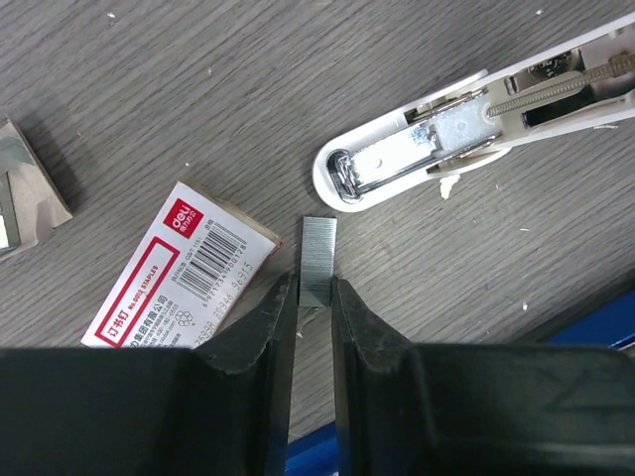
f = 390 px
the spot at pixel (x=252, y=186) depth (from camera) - 14.3 cm
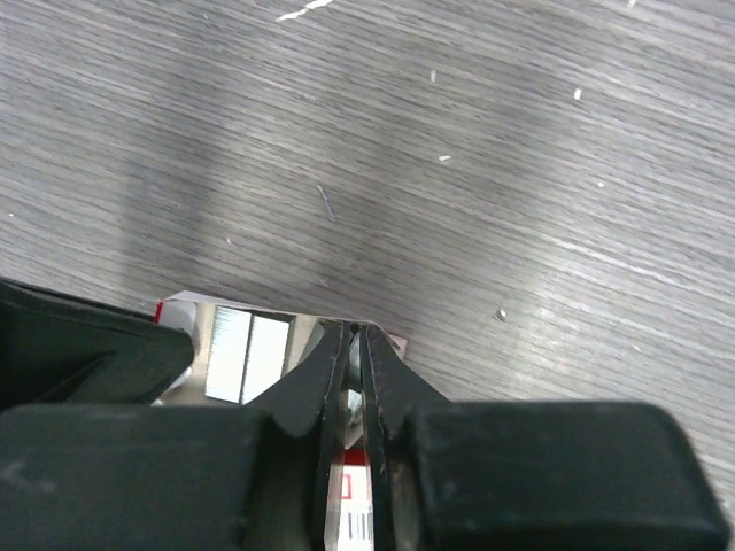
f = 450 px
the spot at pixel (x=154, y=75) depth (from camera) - 14.7 cm
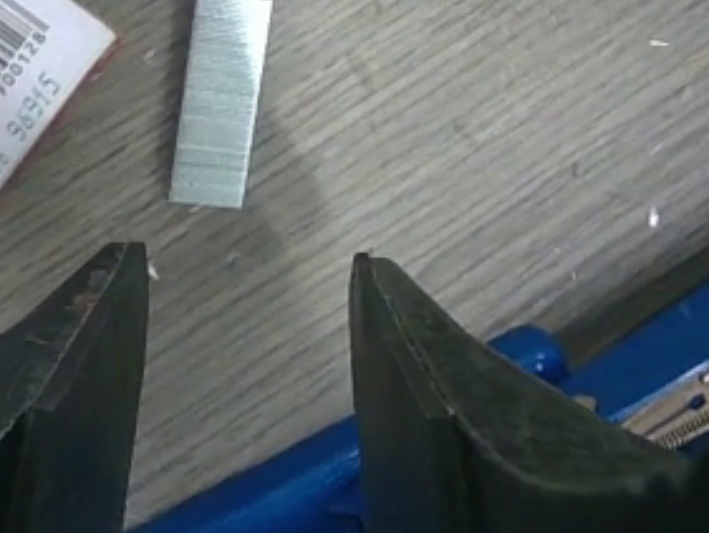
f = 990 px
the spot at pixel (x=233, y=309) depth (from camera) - 17.4 cm
